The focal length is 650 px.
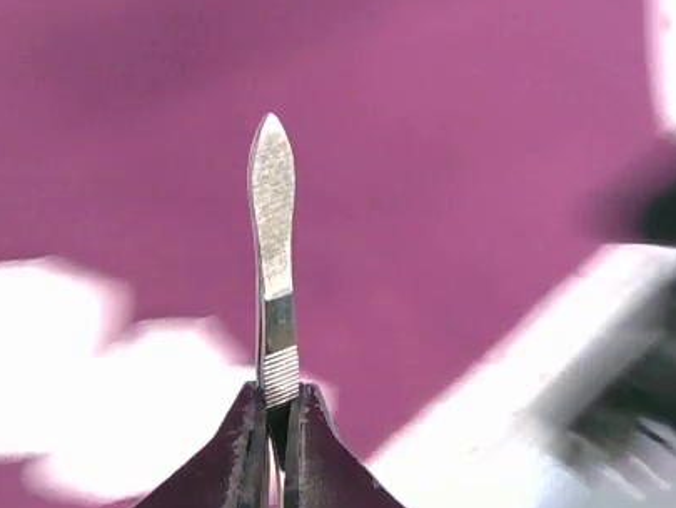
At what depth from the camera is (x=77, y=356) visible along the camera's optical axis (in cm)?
24.8

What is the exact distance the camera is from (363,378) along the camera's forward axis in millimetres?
346

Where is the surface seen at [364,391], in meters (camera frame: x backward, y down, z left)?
(-0.349, 0.074, -0.014)

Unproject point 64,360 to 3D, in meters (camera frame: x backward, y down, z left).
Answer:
(-0.245, 0.041, 0.105)

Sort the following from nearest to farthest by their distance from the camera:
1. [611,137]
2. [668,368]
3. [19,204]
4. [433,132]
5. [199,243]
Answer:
[19,204] < [199,243] < [433,132] < [611,137] < [668,368]

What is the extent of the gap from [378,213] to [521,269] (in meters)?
0.128

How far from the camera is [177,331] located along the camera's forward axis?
275 millimetres

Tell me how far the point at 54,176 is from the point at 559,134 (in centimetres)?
30.1

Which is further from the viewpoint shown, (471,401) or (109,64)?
(471,401)

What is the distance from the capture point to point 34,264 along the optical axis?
23.5 cm

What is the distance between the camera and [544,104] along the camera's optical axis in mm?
396

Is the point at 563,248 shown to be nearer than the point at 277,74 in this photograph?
No

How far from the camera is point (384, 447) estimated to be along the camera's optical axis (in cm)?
36.6

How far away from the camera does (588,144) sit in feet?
1.409

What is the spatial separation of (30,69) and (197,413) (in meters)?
0.155

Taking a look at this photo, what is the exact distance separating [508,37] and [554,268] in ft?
0.503

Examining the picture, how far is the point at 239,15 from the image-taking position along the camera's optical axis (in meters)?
0.269

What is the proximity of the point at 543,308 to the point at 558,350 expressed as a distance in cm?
4.1

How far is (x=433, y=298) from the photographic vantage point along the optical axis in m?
0.367

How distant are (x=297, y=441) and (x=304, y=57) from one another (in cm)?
22.0

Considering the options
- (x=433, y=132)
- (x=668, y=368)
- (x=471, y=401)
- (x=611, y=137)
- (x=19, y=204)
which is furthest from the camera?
(x=668, y=368)

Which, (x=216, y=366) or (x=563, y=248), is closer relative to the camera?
(x=216, y=366)

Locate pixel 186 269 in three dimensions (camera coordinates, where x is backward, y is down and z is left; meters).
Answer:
(-0.273, 0.007, 0.064)
